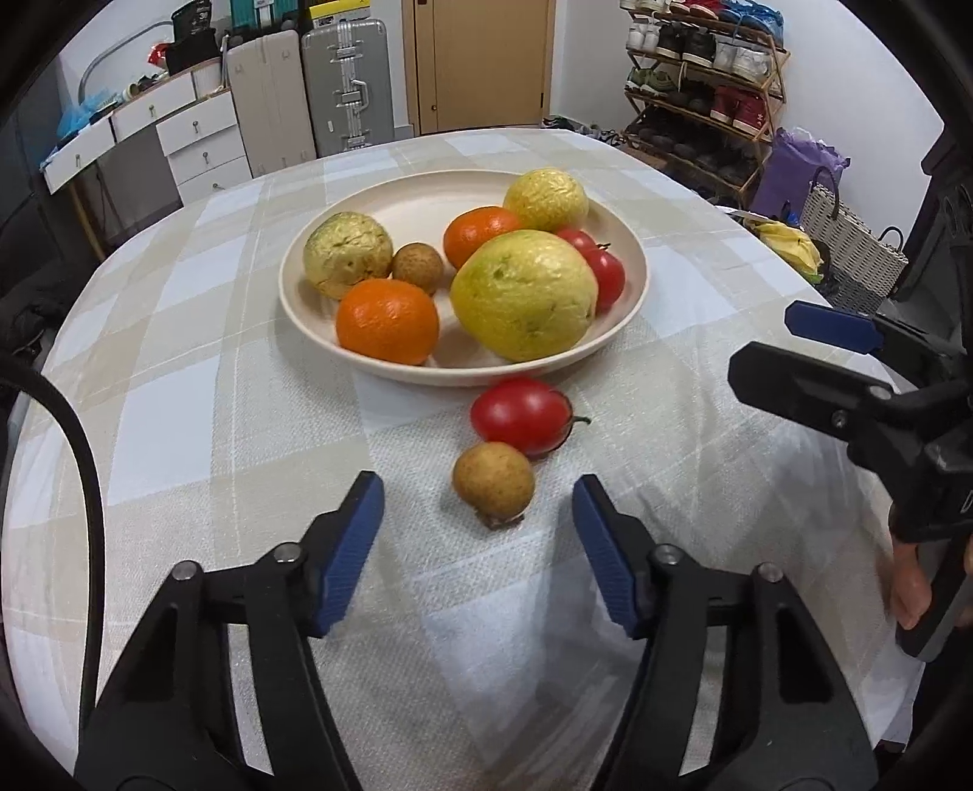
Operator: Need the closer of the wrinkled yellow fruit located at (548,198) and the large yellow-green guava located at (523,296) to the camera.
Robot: The large yellow-green guava
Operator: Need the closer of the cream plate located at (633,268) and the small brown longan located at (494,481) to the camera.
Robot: The small brown longan
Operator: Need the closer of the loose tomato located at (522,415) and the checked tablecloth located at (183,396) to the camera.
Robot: The loose tomato
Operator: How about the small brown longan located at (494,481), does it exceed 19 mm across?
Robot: Yes
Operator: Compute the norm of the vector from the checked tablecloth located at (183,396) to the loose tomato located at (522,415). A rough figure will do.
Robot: 8 in
